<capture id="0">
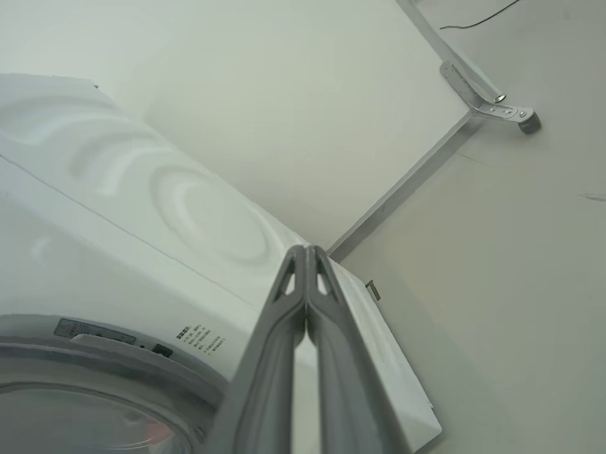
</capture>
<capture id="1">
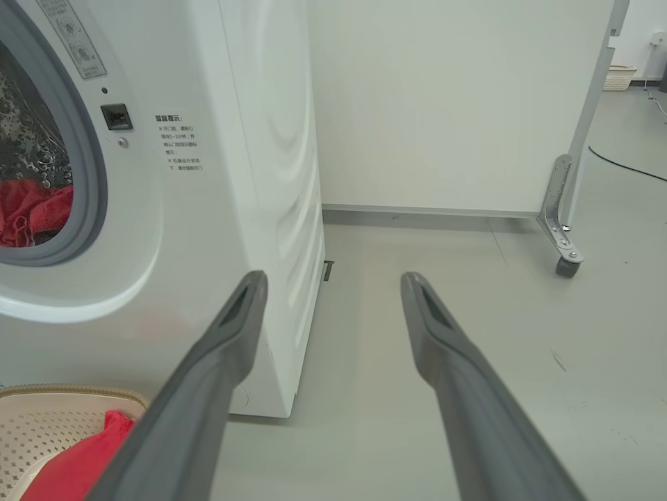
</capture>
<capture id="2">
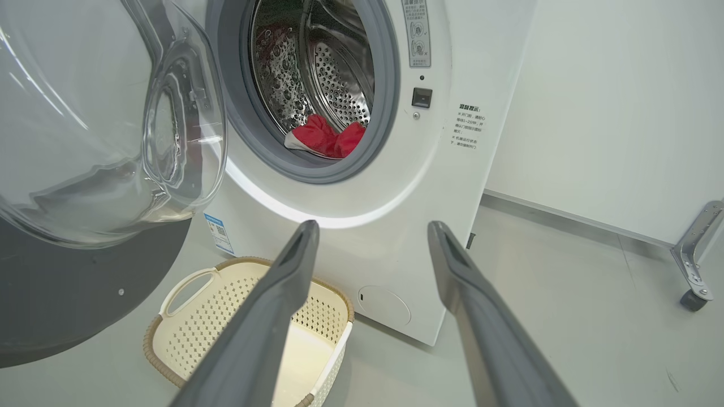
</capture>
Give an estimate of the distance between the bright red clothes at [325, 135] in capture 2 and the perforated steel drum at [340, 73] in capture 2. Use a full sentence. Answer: The real-world distance between the bright red clothes at [325, 135] in capture 2 and the perforated steel drum at [340, 73] in capture 2 is approximately 23.8 cm.
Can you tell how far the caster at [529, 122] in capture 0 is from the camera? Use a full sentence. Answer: The caster at [529, 122] in capture 0 has a depth from the camera of 69.4 cm.
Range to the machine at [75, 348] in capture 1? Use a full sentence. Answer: The scene depth at the machine at [75, 348] in capture 1 is 42.9 cm.
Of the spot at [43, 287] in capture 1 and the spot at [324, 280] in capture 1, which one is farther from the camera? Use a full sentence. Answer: For the spot at [324, 280] in capture 1 versus the spot at [43, 287] in capture 1, the deeper object is the spot at [324, 280] in capture 1.
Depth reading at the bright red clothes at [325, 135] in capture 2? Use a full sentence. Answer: The depth of the bright red clothes at [325, 135] in capture 2 is 50.1 cm.
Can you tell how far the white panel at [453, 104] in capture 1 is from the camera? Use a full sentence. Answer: The white panel at [453, 104] in capture 1 lies at roughly 73.9 cm from the camera.
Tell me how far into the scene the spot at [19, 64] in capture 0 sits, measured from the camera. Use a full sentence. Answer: The camera is separated from the spot at [19, 64] in capture 0 by 62.3 cm.
